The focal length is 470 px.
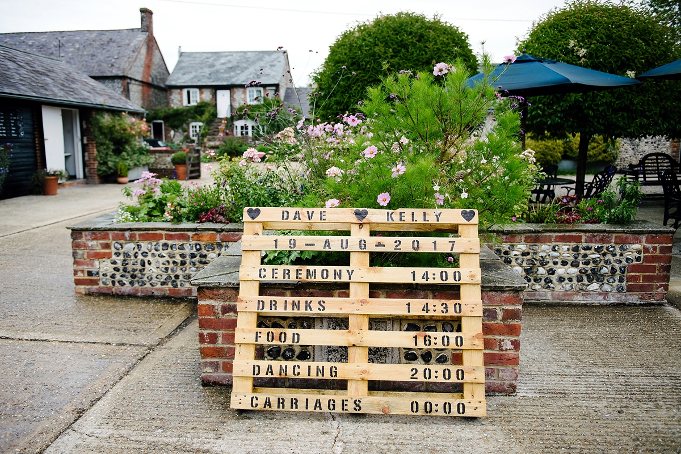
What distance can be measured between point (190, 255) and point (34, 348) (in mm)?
1414

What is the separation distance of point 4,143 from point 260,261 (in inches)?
473

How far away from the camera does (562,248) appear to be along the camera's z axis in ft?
13.7

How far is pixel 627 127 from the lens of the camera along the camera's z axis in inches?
303

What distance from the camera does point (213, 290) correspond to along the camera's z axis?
9.10 ft

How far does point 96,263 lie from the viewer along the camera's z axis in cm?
445

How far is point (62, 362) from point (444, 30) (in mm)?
7153

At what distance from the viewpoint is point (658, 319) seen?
12.8 ft

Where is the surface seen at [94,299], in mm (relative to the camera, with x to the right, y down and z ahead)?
(-2289, 673, 4391)

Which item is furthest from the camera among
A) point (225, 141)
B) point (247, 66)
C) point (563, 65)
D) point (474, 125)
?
point (247, 66)

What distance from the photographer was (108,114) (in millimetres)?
16000

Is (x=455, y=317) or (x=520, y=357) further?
(x=520, y=357)

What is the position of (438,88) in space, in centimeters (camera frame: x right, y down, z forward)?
(58, -81, 277)

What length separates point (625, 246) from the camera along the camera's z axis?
4.14m

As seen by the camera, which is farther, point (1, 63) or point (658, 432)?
point (1, 63)

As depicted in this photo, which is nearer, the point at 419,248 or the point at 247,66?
the point at 419,248

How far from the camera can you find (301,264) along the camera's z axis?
3033 millimetres

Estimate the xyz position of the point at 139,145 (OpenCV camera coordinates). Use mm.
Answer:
(-7189, -2918, 16906)

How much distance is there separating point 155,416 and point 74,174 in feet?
50.5

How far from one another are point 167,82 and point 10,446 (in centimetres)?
3450

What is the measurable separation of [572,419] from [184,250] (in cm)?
335

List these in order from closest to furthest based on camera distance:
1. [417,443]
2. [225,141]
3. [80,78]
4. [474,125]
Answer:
[417,443]
[474,125]
[80,78]
[225,141]

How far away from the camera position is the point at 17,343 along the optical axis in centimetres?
344
